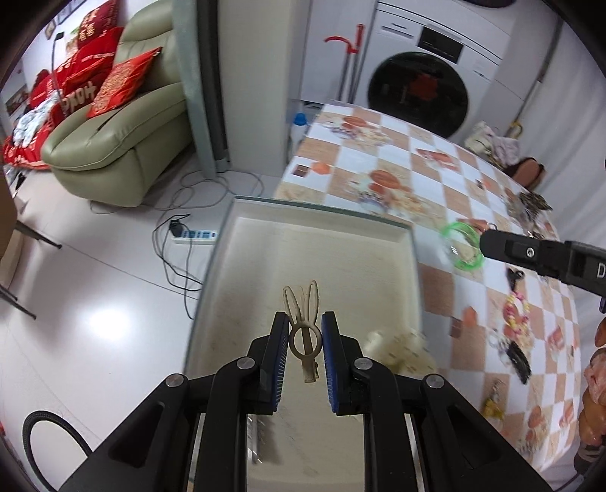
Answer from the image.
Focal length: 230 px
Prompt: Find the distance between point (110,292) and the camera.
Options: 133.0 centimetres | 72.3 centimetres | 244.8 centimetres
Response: 72.3 centimetres

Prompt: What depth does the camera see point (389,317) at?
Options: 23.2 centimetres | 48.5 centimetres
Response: 23.2 centimetres

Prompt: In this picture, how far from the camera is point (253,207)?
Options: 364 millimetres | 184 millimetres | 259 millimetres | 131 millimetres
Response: 259 millimetres

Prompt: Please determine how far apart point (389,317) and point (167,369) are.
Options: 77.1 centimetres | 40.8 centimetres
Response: 77.1 centimetres

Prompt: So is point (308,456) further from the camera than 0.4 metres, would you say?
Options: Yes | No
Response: No

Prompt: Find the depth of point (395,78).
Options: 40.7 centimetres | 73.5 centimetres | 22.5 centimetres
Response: 73.5 centimetres

